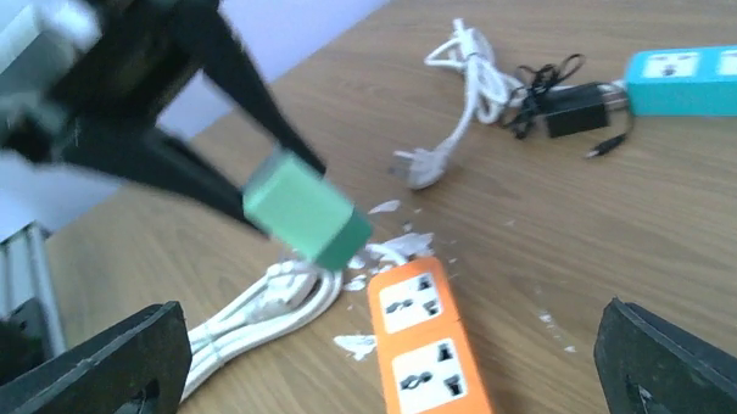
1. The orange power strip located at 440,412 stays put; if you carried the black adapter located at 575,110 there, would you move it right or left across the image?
left
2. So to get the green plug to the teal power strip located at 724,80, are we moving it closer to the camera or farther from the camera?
farther
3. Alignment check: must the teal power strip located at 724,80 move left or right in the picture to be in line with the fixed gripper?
left
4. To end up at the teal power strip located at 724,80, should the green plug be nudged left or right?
right
